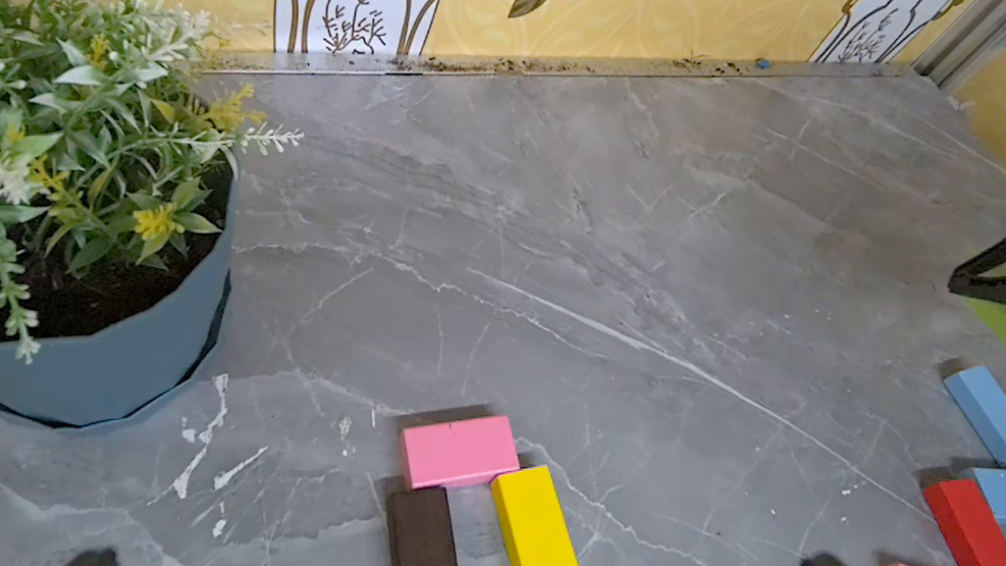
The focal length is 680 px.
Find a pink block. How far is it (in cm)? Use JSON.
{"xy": [458, 450], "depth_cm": 36.1}
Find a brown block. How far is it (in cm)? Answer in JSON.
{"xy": [424, 562], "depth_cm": 32.5}
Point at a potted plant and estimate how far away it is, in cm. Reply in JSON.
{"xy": [85, 355], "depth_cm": 24.2}
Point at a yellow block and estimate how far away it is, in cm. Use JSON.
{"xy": [536, 539], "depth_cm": 34.5}
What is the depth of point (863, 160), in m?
0.623
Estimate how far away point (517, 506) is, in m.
0.351
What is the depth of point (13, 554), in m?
0.300
